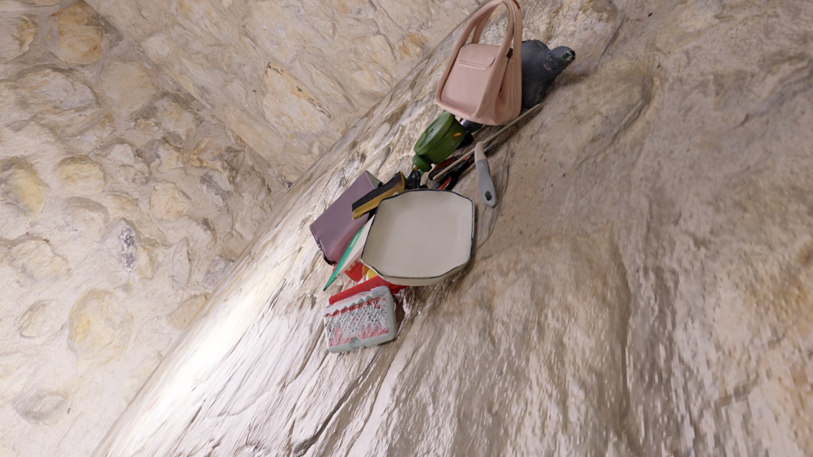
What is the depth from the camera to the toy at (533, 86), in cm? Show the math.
Edges: (542, 42), (470, 133)
True size across the view ≈ 22.5 cm
Size in pixels = √((542 − 470)² + (133 − 42)²) = 116 px
Focal length ≈ 580 px
Distance from the camera = focal length × true size ÷ size in pixels = 580 × 22.5 ÷ 116 = 112.5 cm
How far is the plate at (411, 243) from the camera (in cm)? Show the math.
Edges: (364, 242), (474, 241)
True size across the view ≈ 16.9 cm
Size in pixels = √((474 − 364)² + (242 − 241)²) = 110 px
Distance from the camera = focal length × true size ÷ size in pixels = 580 × 16.9 ÷ 110 = 89.1 cm
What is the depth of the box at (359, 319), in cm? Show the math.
Edges: (323, 314), (396, 314)
True size across the view ≈ 11.7 cm
Size in pixels = 396 − 323 = 73 px
Distance from the camera = focal length × true size ÷ size in pixels = 580 × 11.7 ÷ 73 = 93.0 cm
